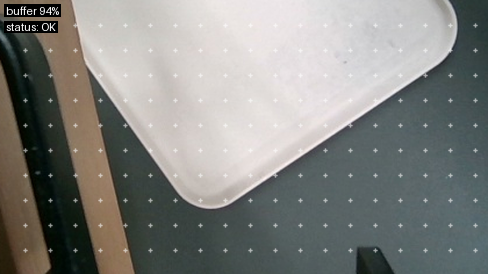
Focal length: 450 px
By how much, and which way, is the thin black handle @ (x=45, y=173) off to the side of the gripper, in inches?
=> 1.6 in to the left, roughly.
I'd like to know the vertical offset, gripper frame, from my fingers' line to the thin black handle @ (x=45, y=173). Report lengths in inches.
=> Go 1.6 in up.
